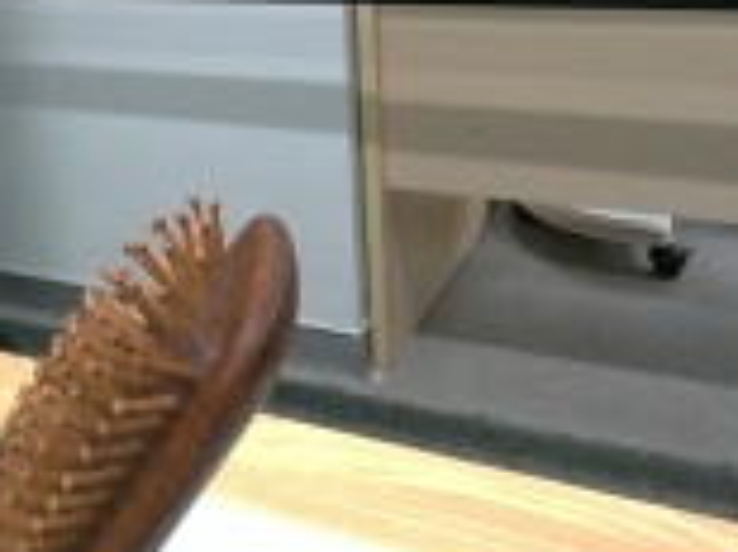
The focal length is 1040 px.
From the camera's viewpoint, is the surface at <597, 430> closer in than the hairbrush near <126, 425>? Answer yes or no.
No.
